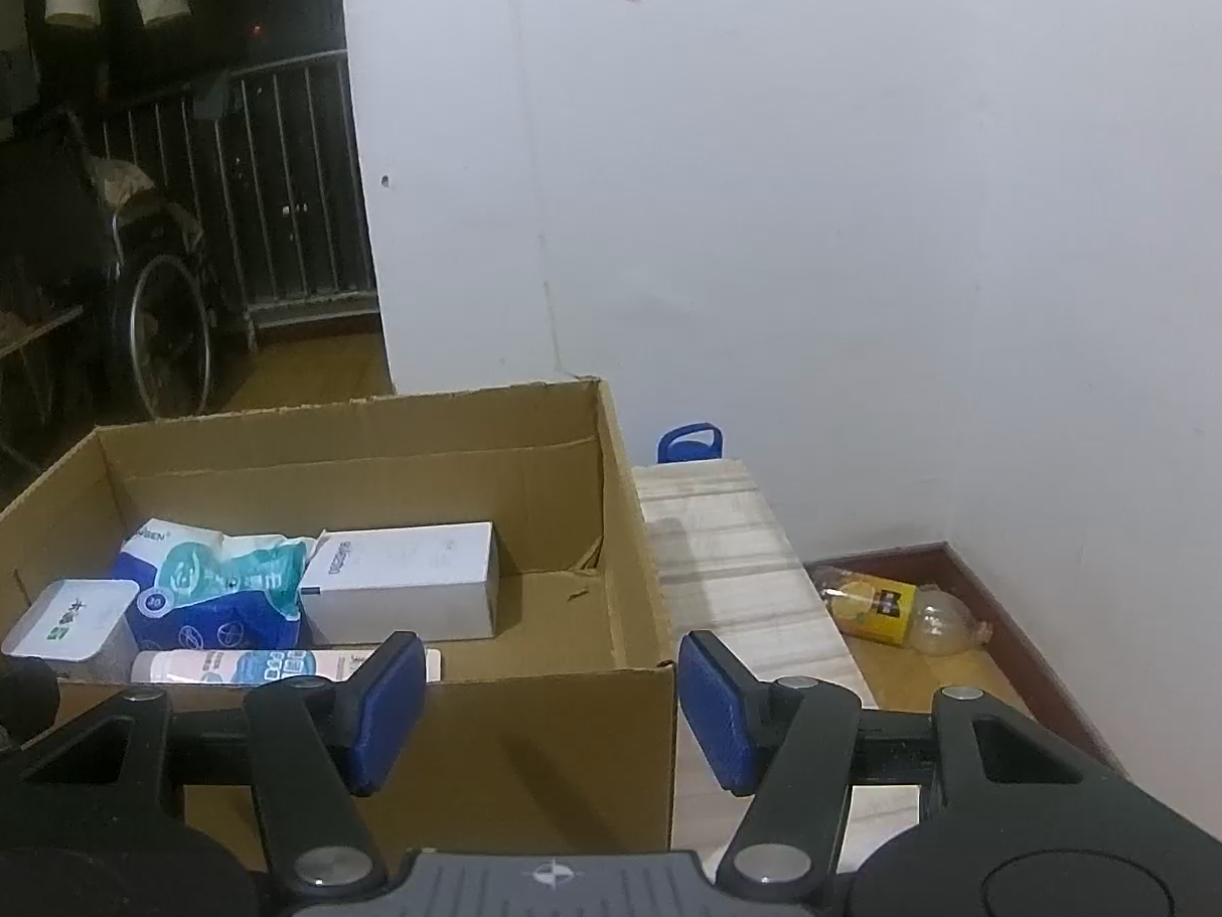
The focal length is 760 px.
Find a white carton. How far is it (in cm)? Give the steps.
Position in the image: (428, 583)
Edge pixels: (299, 590), (497, 579)
Span in pixels = sqrt((497 - 299)**2 + (590 - 579)**2) = 198 px
Real span ~ 9.2 cm
Depth = focal length * real span / span in pixels = 760 * 9.2 / 198 = 35.3 cm
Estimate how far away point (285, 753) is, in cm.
7.4
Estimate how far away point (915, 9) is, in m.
0.618
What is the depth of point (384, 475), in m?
0.355
